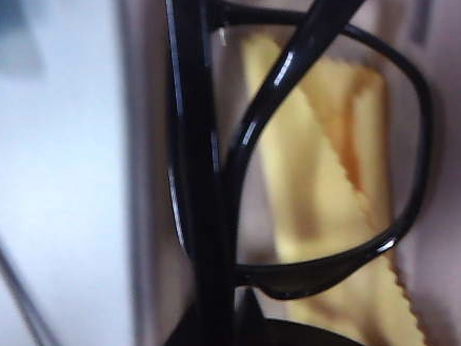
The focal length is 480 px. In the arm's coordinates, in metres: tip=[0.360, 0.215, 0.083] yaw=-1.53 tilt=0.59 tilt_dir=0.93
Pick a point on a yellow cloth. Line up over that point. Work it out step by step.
Yellow cloth: pixel (322, 170)
Where the gripper would land: (261, 259)
Offset right in the image: about 0.011 m
Offset up in the image: about 0.021 m
Image right, in the arm's axes = (cos(yaw), sin(yaw)) = (cos(-1.53), sin(-1.53)) = (0.041, -0.999)
Image up, in the arm's axes = (-sin(yaw), cos(yaw)) = (0.999, 0.041)
Move = offset right * image right + offset up * image up = 0.011 * (0.041, -0.999) + 0.021 * (0.999, 0.041) = (0.021, -0.010) m
Goal = tip + move = (0.360, 0.215) + (0.021, -0.010) = (0.381, 0.205) m
Length of the move = sqrt(0.021^2 + (-0.010)^2) = 0.023 m
Already lined up (within 0.02 m)? 0.023 >= 0.02, so no
